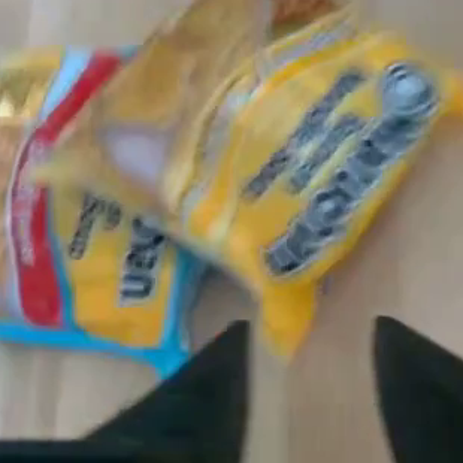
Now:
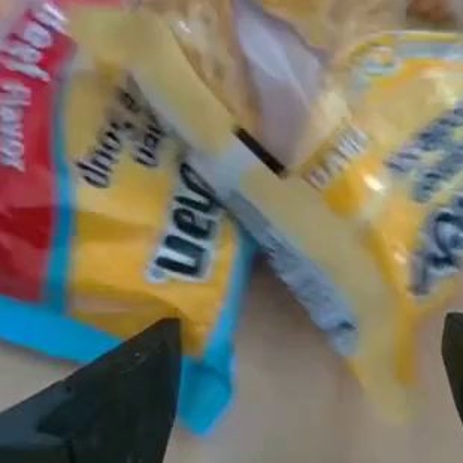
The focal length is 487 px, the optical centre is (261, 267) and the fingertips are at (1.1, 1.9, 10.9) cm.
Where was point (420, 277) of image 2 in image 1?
[294, 255]
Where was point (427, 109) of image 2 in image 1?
[295, 111]
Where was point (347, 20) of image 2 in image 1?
[212, 74]
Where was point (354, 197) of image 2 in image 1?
[207, 227]
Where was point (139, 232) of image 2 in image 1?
[107, 279]
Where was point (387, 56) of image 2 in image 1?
[249, 83]
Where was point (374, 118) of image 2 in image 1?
[236, 148]
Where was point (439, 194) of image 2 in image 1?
[318, 178]
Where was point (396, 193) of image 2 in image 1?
[269, 196]
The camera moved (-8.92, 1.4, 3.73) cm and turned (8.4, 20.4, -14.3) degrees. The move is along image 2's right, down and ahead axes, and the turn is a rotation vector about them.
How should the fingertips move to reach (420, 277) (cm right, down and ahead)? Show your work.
Match in image 1: (294, 255)
Lens distortion: small
With the camera's turn undone = (294, 255) rotated by (-8.4, -20.4, 14.3) degrees = (110, 314)
Shift in x = 110 − 420 = -310 px
Pixels from centre = 110 − 261 = -151 px
Depth = (focal length × move right − pixels from centre × move ahead) ÷ shift = (487 × (-8.92) − (-151) × 3.73) ÷ (-310) = (-4344.04 − (-563.23)) ÷ (-310) = -3780.81 ÷ (-310) = 12.2 cm
Right of the camera = (x − centre x) × depth ÷ focal length = (420 − 261) × 12.2 ÷ 487 = 4.0 cm
Down from the camera = (y − centre y) × depth ÷ focal length = (277 − 267) × 12.2 ÷ 487 = 0.3 cm
Offset = (right, down, depth) − fingertips = (4.0, 0.3, 12.2) − (1.1, 1.9, 10.9) = (2.9, -1.6, 1.3) cm
Between the fingers? no
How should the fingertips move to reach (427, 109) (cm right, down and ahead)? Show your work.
Match in image 1: (295, 111)
Lens distortion: small
With the camera's turn undone = (295, 111) rotated by (-8.4, -20.4, 14.3) degrees = (150, 175)
Shift in x = 150 − 427 = -277 px
Pixels from centre = 150 − 261 = -111 px
Depth = (focal length × move right − pixels from centre × move ahead) ÷ shift = (487 × (-8.92) − (-111) × 3.73) ÷ (-277) = (-4344.04 − (-414.03)) ÷ (-277) = -3930.01 ÷ (-277) = 14.2 cm
Right of the camera = (x − centre x) × depth ÷ focal length = (427 − 261) × 14.2 ÷ 487 = 4.8 cm
Down from the camera = (y − centre y) × depth ÷ focal length = (109 − 267) × 14.2 ÷ 487 = -4.6 cm
Offset = (right, down, depth) − fingertips = (4.8, -4.6, 14.2) − (1.1, 1.9, 10.9) = (3.7, -6.5, 3.3) cm
Between the fingers? no
